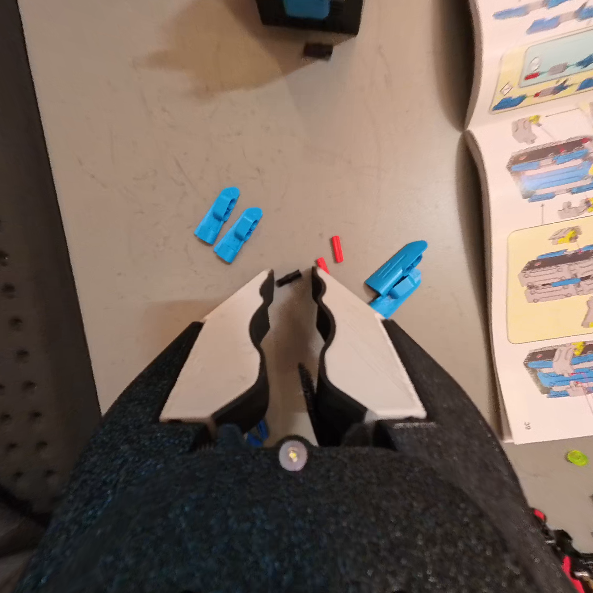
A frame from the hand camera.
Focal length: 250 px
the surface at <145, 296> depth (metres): 0.17
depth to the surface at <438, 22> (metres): 0.13
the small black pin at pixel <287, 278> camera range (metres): 0.16
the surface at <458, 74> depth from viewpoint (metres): 0.14
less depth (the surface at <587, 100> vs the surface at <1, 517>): surface at <587, 100>
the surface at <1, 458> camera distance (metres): 0.17
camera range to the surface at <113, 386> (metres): 0.18
